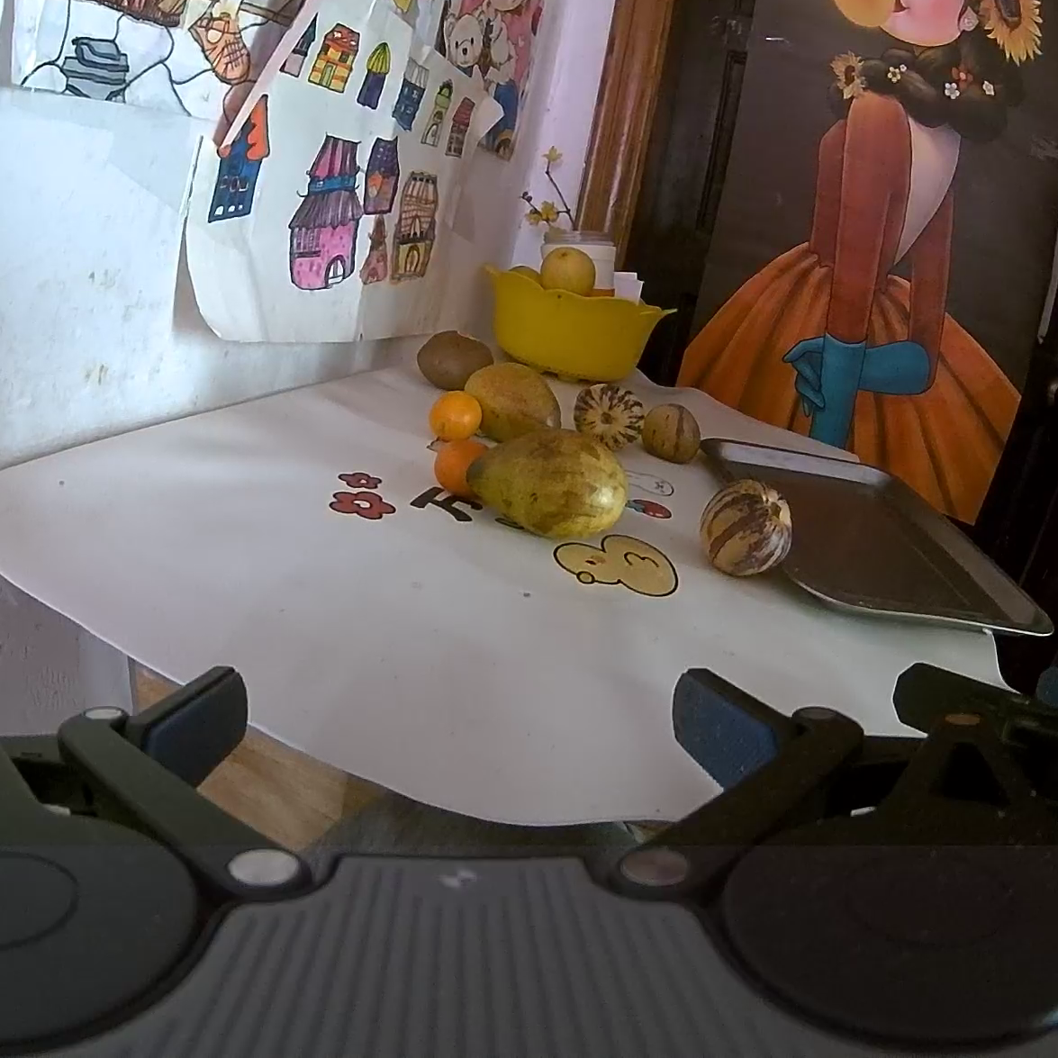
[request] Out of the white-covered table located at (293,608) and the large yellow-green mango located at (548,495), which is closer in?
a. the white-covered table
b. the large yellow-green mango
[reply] a
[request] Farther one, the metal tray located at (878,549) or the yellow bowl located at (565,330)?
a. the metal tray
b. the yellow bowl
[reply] b
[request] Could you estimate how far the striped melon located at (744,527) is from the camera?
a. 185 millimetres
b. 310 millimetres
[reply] b
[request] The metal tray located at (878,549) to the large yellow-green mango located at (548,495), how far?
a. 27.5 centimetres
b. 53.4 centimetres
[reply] a
